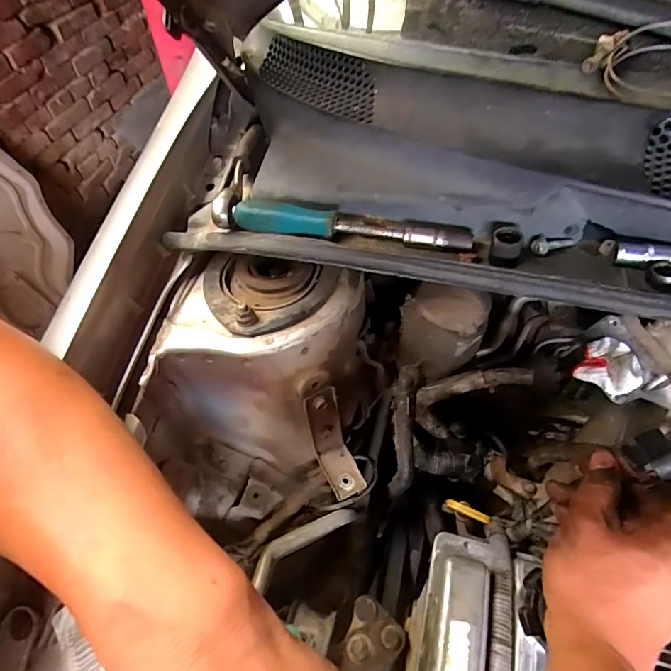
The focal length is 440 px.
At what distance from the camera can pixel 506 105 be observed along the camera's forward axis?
30.9 cm

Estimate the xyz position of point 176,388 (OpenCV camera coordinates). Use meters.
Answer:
(-0.146, 0.048, 0.404)

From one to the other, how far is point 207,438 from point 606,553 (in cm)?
35.8

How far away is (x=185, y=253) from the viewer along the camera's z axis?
0.396m

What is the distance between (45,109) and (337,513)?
1.799m

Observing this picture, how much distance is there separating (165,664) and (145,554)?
0.143 feet

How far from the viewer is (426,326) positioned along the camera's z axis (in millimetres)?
412

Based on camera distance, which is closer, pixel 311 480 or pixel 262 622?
pixel 262 622

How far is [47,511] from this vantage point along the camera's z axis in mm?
206

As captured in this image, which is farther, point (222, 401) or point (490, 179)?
point (222, 401)

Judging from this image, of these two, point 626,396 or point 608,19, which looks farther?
point 626,396

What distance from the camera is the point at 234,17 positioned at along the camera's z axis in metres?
0.350

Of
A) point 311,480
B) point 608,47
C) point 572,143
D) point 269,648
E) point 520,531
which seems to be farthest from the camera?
point 311,480

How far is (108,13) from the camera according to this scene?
1719 millimetres

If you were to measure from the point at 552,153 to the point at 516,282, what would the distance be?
0.297ft

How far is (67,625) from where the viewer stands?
28.5 centimetres

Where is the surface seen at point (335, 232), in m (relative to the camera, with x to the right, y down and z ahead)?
(0.000, -0.080, 0.340)

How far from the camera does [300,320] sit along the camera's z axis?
0.367m

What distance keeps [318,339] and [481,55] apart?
26.8 cm

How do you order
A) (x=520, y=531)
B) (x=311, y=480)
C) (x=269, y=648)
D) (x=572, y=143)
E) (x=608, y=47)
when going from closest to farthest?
(x=269, y=648)
(x=572, y=143)
(x=608, y=47)
(x=520, y=531)
(x=311, y=480)

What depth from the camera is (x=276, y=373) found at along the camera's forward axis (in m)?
0.372

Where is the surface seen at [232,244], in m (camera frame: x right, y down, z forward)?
(-0.084, -0.074, 0.358)

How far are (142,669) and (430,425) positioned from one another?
0.356 meters
